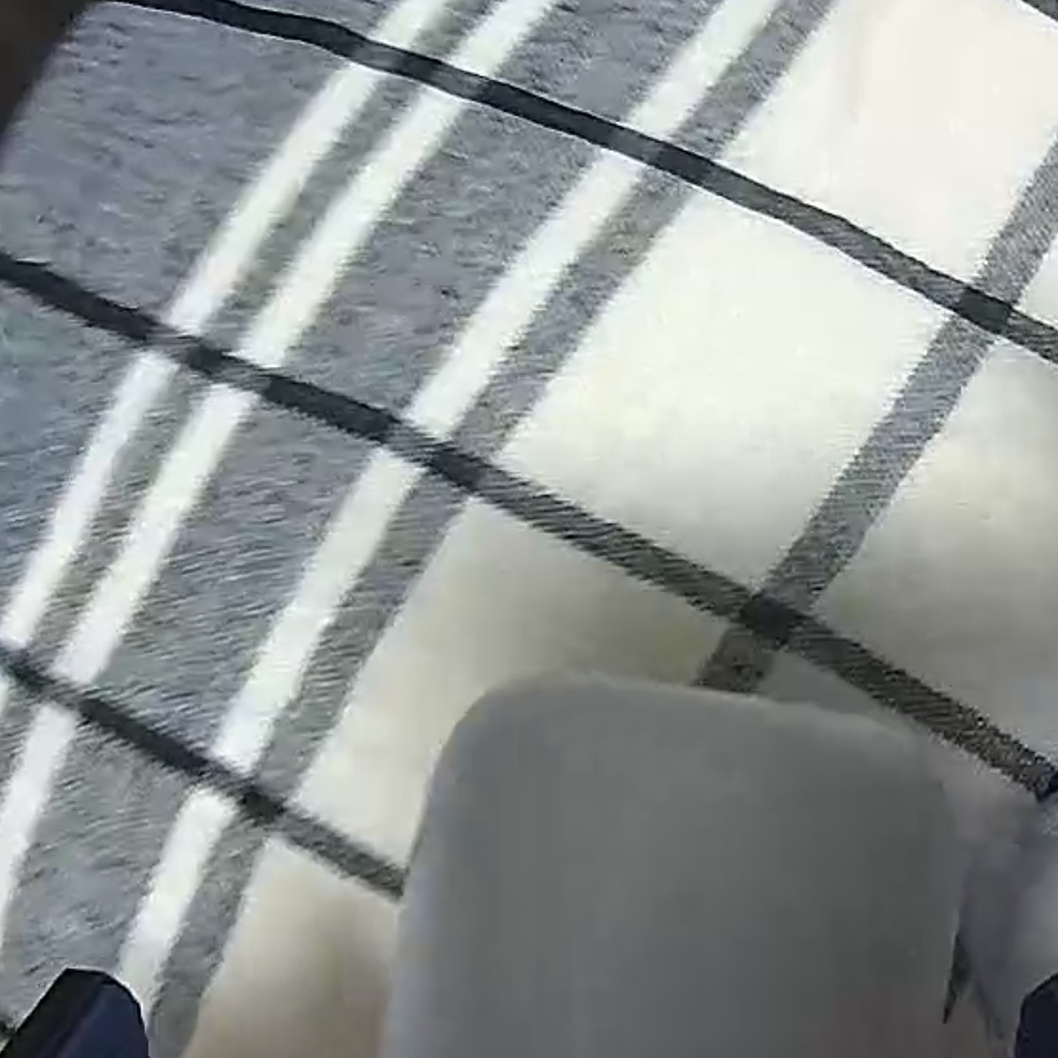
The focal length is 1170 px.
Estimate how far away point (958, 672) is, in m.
0.170
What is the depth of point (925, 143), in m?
0.174
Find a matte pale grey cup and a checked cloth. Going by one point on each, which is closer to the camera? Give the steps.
Matte pale grey cup: at (672, 958), depth ≈ 11.2 cm
Checked cloth: at (842, 185), depth ≈ 17.5 cm
Comparison: 11.2 < 17.5
Closer: matte pale grey cup
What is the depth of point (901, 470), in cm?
17.2
